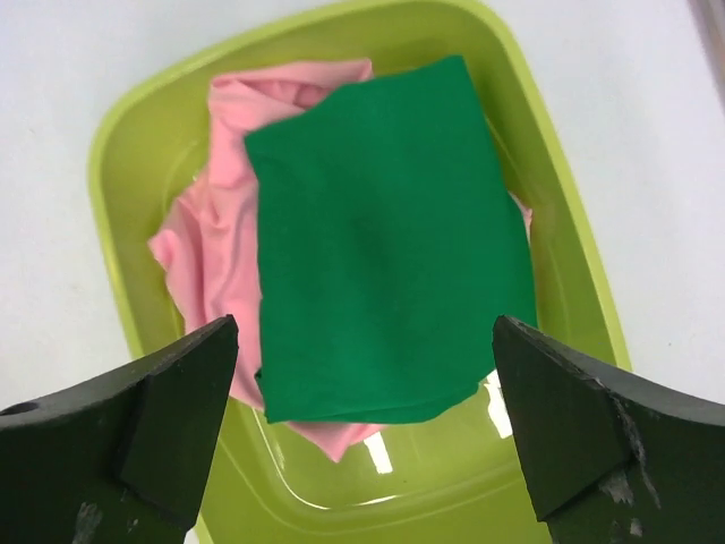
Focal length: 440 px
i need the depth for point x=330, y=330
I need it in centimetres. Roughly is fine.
29 centimeters.
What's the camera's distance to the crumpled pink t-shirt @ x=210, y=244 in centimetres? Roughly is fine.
31 centimeters.
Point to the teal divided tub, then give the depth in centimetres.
I can't tell, because I don't see any teal divided tub.
